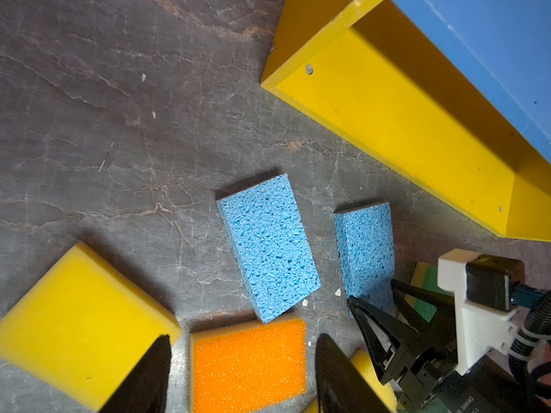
OK, so which way does the light blue sponge at (261, 217) need to be slid to line up with the gripper, left or right in this view?
Left

As seen from the wrist camera, should the blue board at (521, 33) be pushed left or right so that it lines up with the gripper?
Left

In the frame, are the jaws right or left of the yellow sponge at (78, 332)?
Right

The yellow sponge at (78, 332): which way does the orange-topped sponge at (246, 359) have to move to get there, right or left?
Left

Based on this camera view, which vertical direction (down or up) decreases the gripper's distance from the blue board at (521, 33)?
Up

Would getting the light blue sponge at (261, 217) to the yellow sponge at (78, 332) involve moving it closer to the camera or farther from the camera?
Closer

Which direction in the image, down or up, should the light blue sponge at (261, 217) be moved toward the blue board at (521, 33)?
Up

